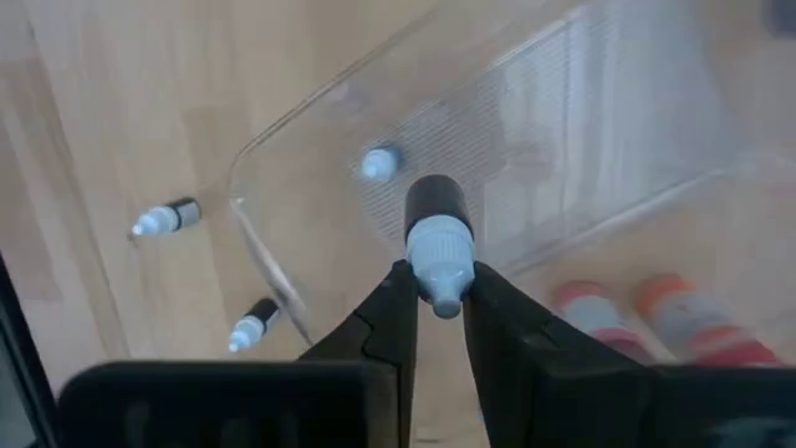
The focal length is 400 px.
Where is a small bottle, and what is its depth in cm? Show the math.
Location: (258, 319)
Edges: (229, 350), (276, 303)
Size in pixels = sqrt((276 - 229)^2 + (350 - 303)^2) = 66 px
True size ≈ 4.6 cm
Distance = focal length * true size / size in pixels = 400 * 4.6 / 66 = 27.9 cm
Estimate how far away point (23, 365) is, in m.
0.342
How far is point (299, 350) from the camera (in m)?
0.300
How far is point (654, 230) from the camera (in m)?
0.241
